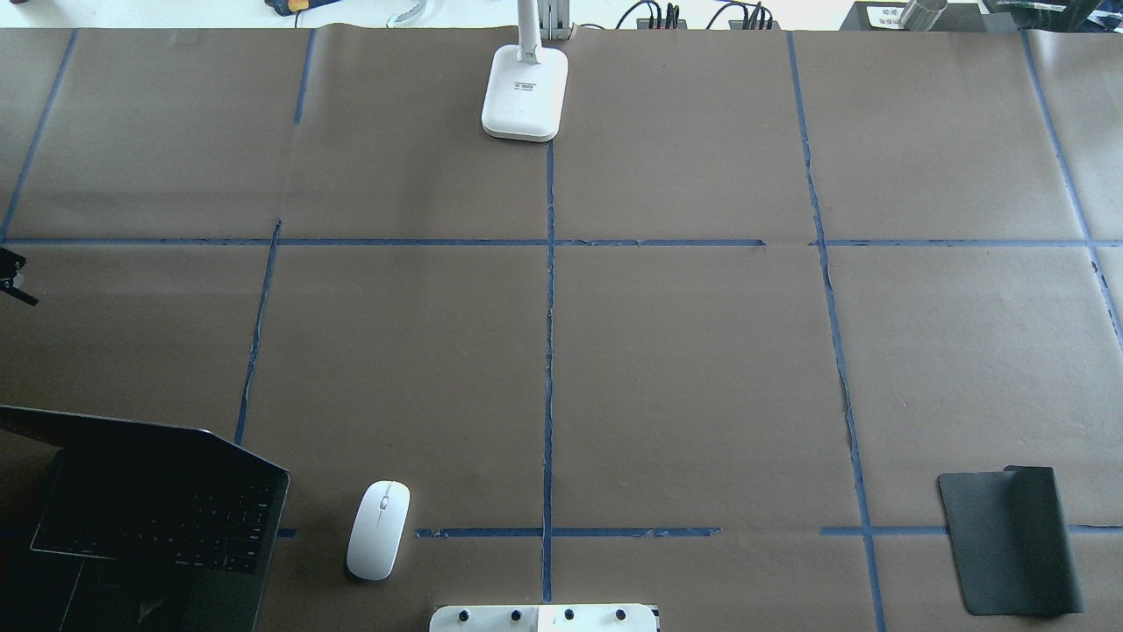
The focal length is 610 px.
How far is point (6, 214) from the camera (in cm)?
89.7
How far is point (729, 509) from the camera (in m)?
0.77
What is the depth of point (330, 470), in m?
0.78
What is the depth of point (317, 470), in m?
0.78
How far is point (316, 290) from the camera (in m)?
0.87
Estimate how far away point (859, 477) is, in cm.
78.3
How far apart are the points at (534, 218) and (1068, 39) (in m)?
0.96
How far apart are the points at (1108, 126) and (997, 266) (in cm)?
34.1
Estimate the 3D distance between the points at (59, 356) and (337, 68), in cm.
57.9
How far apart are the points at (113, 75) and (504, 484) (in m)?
0.92
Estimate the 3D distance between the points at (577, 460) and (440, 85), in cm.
63.3
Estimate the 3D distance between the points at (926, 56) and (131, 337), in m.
1.30
